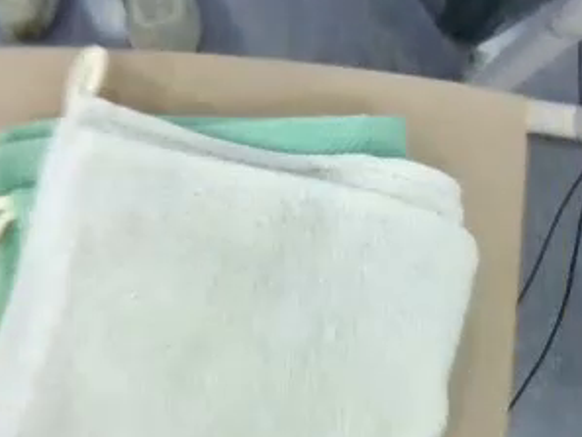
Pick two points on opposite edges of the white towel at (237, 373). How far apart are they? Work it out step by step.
True span ≈ 16.3 cm
Opposite edges: (0, 326), (446, 415)
Span in the image = √((446 - 0)² + (415 - 326)²) = 455 px
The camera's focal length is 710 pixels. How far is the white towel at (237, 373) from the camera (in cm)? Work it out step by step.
Depth = focal length × true span / span in the image = 710 × 16.3 / 455 = 25.4 cm
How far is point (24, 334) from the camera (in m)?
0.235
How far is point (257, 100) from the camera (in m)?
0.298
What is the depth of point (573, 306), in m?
1.269
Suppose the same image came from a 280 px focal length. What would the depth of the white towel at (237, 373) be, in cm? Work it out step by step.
Depth = focal length × true span / span in the image = 280 × 16.3 / 455 = 10.0 cm
